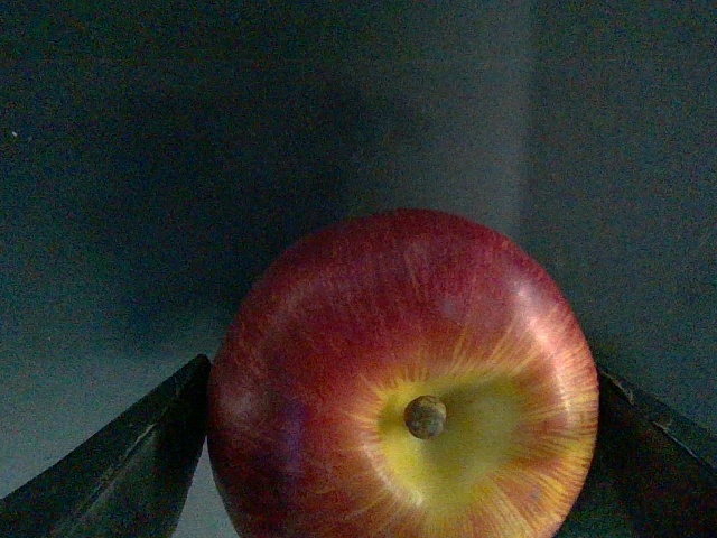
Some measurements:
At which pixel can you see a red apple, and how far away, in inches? <403, 387>, 2.9 inches
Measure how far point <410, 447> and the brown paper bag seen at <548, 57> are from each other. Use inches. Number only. Not visible
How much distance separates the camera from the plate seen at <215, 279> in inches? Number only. Plate not found
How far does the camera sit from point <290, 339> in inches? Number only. 2.8
